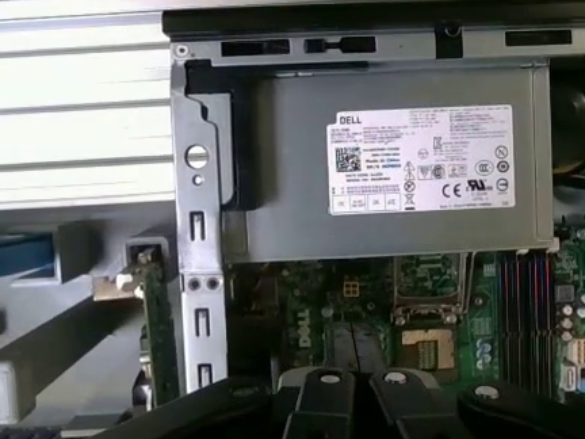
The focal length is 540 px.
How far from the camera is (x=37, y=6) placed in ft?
1.217

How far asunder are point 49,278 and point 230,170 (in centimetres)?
19.7

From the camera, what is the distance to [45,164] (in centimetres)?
38.2

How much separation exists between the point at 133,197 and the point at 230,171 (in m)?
0.195

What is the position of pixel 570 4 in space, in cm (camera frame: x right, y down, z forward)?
(11.0, -8.4, 20.1)

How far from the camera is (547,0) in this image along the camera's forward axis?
0.203 m

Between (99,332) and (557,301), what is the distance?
310 millimetres

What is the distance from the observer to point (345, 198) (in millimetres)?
222

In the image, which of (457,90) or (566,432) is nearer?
(566,432)

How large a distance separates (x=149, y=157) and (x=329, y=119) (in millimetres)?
197

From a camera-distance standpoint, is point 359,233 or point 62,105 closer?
point 359,233

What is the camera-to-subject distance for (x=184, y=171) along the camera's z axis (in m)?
0.208

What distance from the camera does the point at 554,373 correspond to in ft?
1.196

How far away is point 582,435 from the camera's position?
0.092 m

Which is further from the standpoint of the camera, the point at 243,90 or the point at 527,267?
the point at 527,267

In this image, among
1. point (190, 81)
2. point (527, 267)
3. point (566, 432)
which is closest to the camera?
point (566, 432)

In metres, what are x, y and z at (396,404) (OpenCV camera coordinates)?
(0.020, 0.036, 0.105)

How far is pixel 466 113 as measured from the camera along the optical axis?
217mm

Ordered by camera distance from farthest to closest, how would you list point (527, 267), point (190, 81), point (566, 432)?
point (527, 267) → point (190, 81) → point (566, 432)

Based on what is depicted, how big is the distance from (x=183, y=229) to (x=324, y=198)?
5.8 centimetres

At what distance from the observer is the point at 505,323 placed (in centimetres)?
36.3

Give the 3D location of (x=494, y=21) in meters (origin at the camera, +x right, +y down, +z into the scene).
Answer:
(0.080, -0.078, 0.203)

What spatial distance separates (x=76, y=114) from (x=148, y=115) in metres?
0.051
